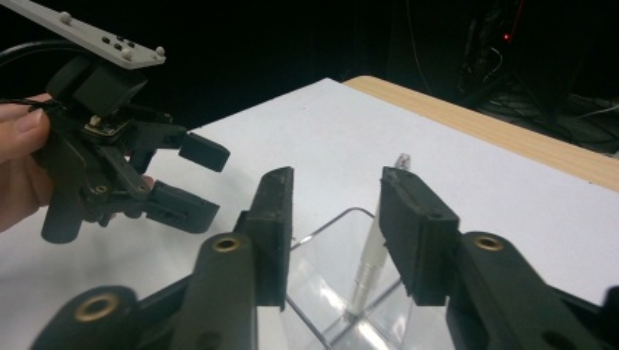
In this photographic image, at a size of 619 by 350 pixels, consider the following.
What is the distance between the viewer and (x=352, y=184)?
338 mm

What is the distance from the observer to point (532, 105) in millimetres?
1751

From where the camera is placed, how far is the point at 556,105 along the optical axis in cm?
140.7

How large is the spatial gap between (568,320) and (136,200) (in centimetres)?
19.3

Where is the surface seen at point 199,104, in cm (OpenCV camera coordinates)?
(-31.6, -20.3, 91.4)

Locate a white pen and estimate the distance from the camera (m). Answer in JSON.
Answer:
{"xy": [373, 255], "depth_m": 0.155}

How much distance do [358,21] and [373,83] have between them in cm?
89.2

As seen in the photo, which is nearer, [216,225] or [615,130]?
[216,225]

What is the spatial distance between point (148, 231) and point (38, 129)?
0.499 feet

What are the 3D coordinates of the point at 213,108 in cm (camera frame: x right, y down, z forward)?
(-28.6, -19.8, 95.4)

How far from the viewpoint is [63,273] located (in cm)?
27.4

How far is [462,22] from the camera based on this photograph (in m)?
1.400

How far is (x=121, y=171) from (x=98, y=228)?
0.563ft

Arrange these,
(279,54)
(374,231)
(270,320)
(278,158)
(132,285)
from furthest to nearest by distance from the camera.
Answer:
(279,54), (278,158), (132,285), (270,320), (374,231)

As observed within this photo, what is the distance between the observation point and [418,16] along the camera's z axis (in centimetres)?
148.4

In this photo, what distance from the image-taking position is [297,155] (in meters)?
0.389

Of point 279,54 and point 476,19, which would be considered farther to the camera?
point 476,19

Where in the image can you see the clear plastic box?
(329, 290)

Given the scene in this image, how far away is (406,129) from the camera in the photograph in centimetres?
41.6
